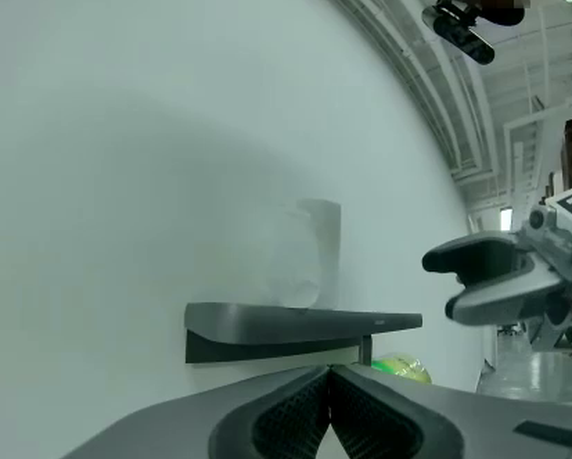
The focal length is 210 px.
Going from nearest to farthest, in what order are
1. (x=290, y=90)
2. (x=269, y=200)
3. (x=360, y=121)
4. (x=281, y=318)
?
(x=281, y=318), (x=269, y=200), (x=290, y=90), (x=360, y=121)

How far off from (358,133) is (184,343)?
508 mm

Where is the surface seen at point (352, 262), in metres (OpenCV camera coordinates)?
(0.106, 0.053, 0.321)

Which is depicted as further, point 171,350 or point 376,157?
point 376,157

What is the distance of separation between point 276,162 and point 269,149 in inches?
0.81

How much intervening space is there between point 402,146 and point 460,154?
1.677 metres

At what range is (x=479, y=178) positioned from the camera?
170.8 centimetres

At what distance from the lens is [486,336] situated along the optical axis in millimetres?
1625

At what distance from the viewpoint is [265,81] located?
308 mm

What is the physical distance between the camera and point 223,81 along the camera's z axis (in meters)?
0.258

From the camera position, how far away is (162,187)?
18.4 cm

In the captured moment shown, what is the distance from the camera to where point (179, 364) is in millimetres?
148

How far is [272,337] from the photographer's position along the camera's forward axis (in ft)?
0.347

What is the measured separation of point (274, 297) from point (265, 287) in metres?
0.016

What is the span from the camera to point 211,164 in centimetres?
21.9

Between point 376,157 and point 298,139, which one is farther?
point 376,157

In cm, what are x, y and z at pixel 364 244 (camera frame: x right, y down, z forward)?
(14.1, 2.5, 35.6)

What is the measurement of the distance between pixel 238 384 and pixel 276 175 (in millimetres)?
236

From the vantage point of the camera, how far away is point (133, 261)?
0.506ft

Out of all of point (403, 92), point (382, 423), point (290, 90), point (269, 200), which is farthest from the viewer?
point (403, 92)

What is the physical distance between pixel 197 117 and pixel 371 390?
0.920ft

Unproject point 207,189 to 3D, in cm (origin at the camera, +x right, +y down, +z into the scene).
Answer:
(-7.9, -4.1, 21.0)

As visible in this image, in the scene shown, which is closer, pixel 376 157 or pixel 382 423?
pixel 382 423
